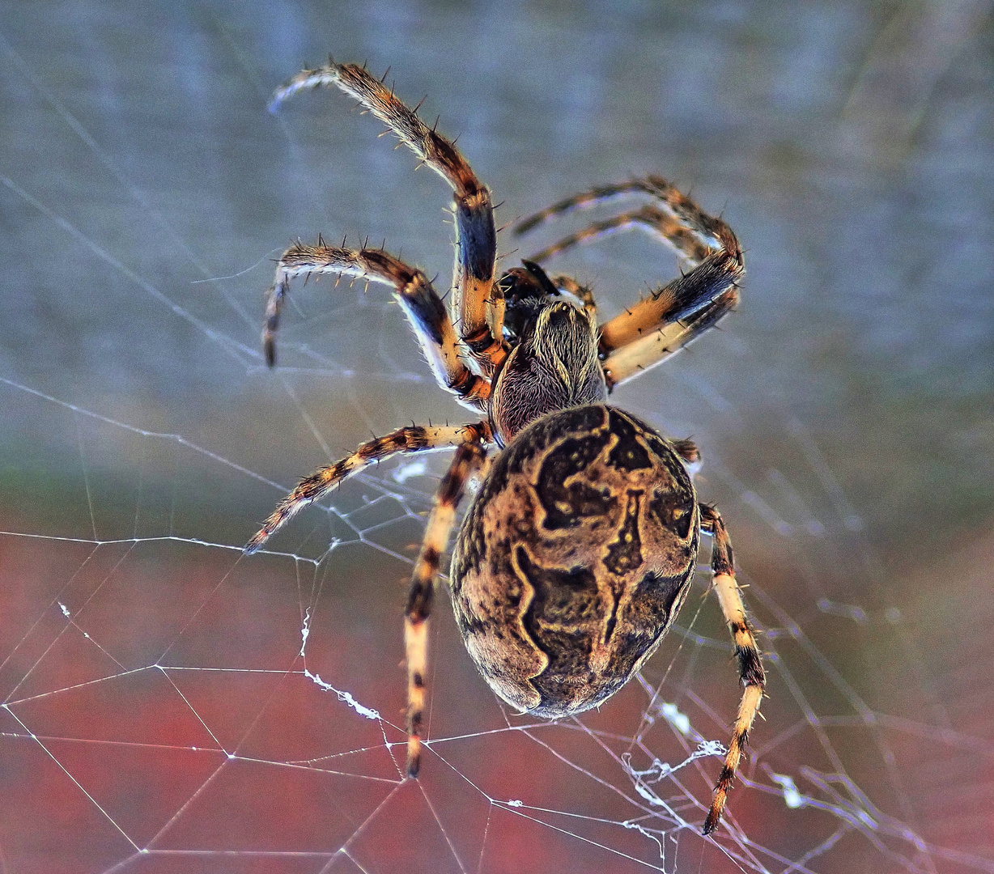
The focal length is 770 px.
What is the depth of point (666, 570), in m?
0.025
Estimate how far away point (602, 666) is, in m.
0.024
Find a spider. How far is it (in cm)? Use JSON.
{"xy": [556, 443], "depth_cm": 2.6}
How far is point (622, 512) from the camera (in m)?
0.024
